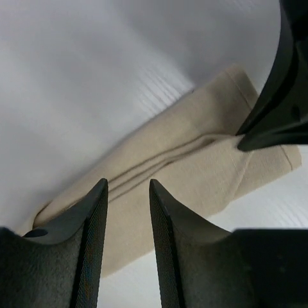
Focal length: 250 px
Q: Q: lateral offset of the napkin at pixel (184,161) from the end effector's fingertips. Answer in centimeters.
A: That's 4.7 centimeters to the right.
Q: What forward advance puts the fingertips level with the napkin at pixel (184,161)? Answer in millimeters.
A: Approx. 50 millimeters.
